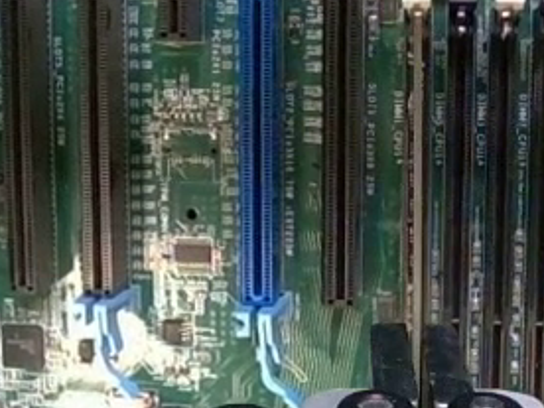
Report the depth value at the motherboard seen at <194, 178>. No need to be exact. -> Roughly 0.20 meters.
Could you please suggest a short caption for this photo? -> Expansion slots on a circuit board
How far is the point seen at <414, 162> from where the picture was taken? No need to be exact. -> 0.18 meters, roughly.
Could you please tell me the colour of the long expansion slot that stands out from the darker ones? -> Bright blue
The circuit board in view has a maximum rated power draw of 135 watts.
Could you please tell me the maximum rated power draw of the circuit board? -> The circuit board's maximum rated power draw is 135 watts.
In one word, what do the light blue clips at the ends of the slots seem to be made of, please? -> Plastic
